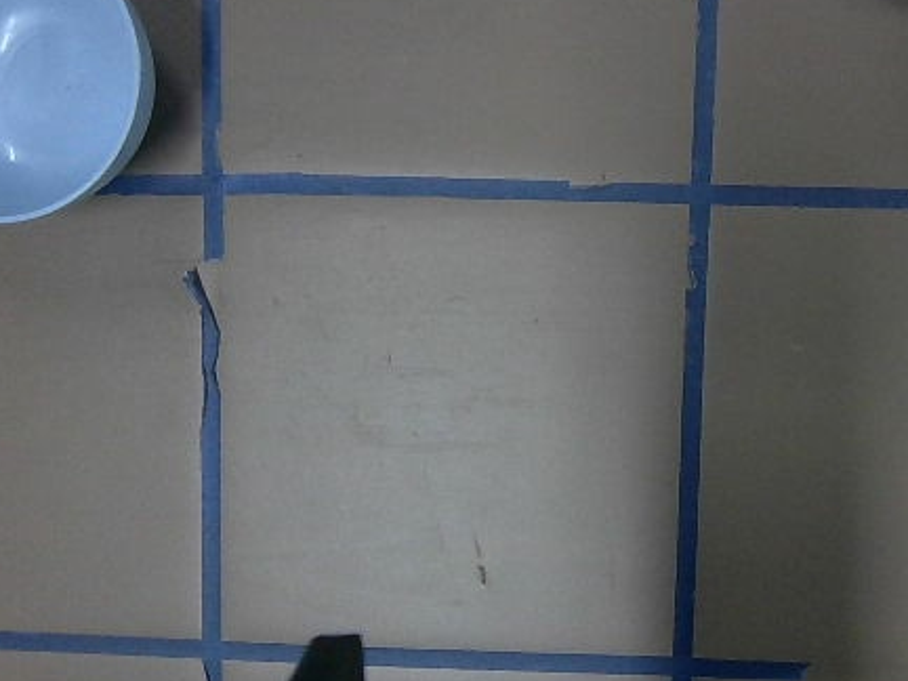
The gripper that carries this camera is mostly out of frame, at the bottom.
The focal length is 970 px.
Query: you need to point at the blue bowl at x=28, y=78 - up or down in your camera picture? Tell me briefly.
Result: Up from the camera's view.
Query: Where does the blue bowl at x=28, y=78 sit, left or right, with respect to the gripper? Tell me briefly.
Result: The blue bowl at x=28, y=78? left.
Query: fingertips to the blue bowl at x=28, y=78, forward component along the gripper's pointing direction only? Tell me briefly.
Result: 0.324 m from the fingertips.
